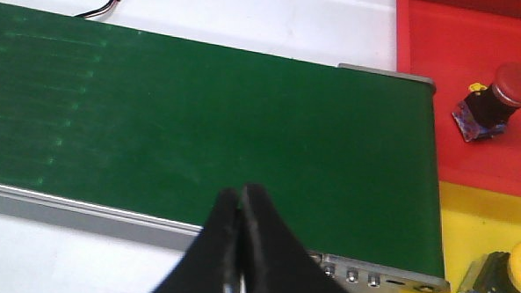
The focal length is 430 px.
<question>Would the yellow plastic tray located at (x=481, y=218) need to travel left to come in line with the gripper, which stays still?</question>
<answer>Yes</answer>
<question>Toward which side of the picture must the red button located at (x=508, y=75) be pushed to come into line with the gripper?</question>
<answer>left</answer>
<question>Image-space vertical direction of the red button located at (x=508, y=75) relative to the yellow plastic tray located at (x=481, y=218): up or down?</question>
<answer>up</answer>
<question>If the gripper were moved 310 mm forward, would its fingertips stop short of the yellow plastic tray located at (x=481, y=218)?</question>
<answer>No</answer>
